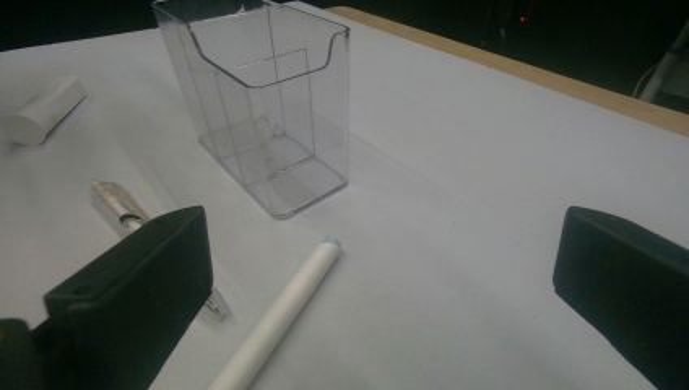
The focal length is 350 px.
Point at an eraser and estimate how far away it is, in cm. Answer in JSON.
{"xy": [26, 125], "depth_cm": 27.2}
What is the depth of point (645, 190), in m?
0.242
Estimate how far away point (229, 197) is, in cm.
23.5
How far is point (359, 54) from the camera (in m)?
0.437
